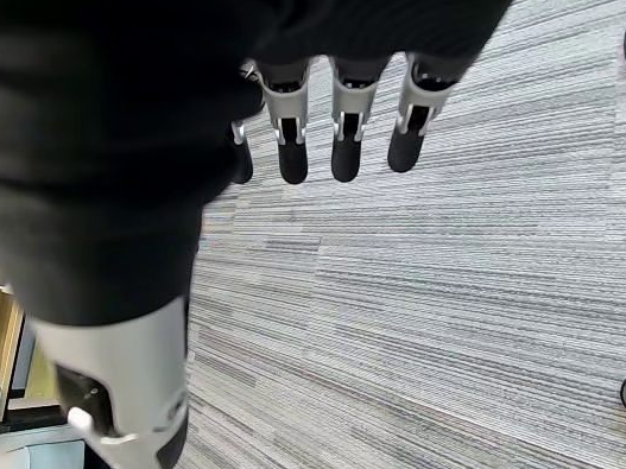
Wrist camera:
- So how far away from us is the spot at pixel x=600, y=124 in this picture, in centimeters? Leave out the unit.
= 58.2
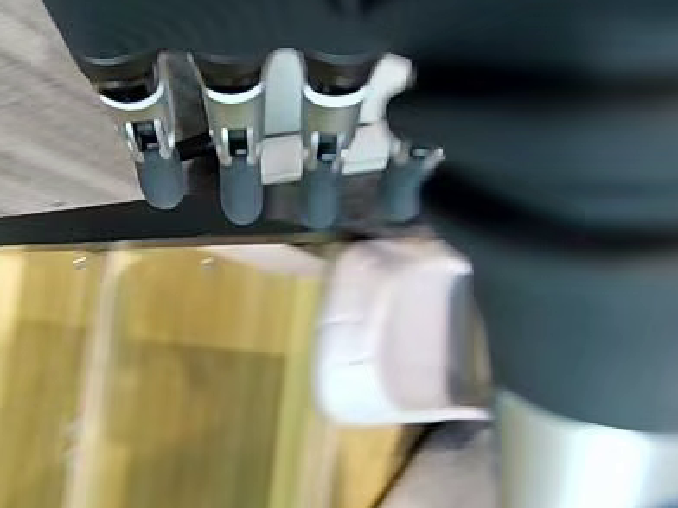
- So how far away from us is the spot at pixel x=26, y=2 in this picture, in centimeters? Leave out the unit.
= 54.9
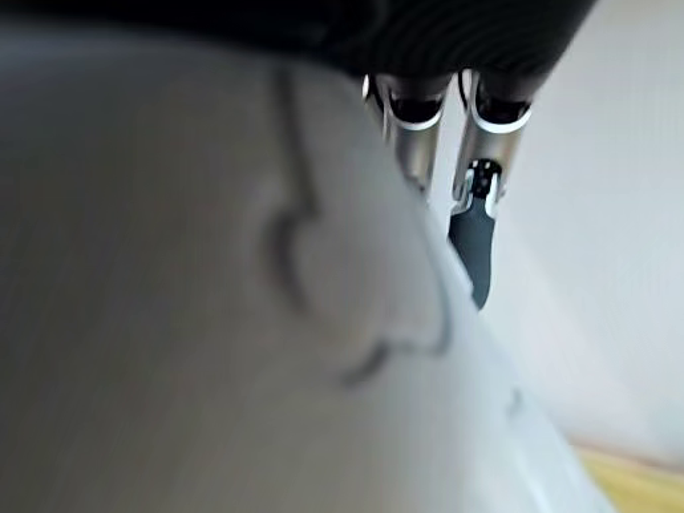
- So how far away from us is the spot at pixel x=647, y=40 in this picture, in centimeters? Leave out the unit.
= 21.2
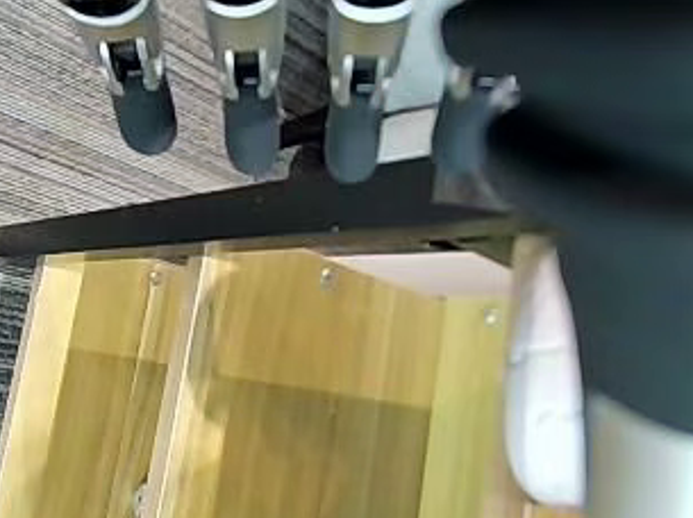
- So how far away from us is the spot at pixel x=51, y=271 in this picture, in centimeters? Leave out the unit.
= 46.6
